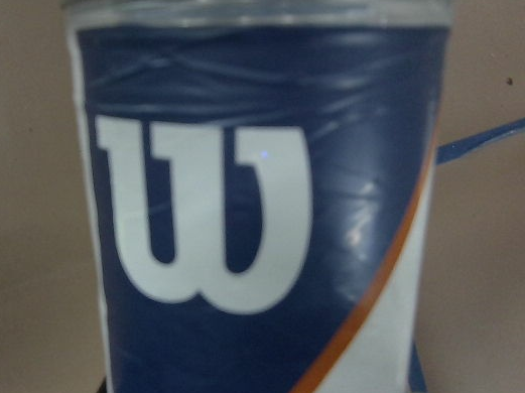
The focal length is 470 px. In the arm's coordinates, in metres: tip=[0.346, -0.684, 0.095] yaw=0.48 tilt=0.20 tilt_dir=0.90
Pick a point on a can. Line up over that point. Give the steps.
Can: at (257, 96)
Going straight down, the gripper lands at: (240, 369)
Offset right in the image ≈ -0.007 m (measured parallel to the ground, though from here the point appears right of the landing spot)
Offset up in the image ≈ 0.084 m
Image right, in the arm's axes = (cos(yaw), sin(yaw)) = (cos(0.48), sin(0.48)) = (0.887, 0.462)
Image up, in the arm's axes = (-sin(yaw), cos(yaw)) = (-0.462, 0.887)
Move = offset right * image right + offset up * image up = -0.007 * (0.887, 0.462) + 0.084 * (-0.462, 0.887) = (-0.045, 0.071) m
Target = tip + move = (0.346, -0.684) + (-0.045, 0.071) = (0.301, -0.613) m
Length of the move = sqrt((-0.045)^2 + 0.071^2) = 0.084 m
Lined up already (within 0.02 m)? 0.084 >= 0.02, so no
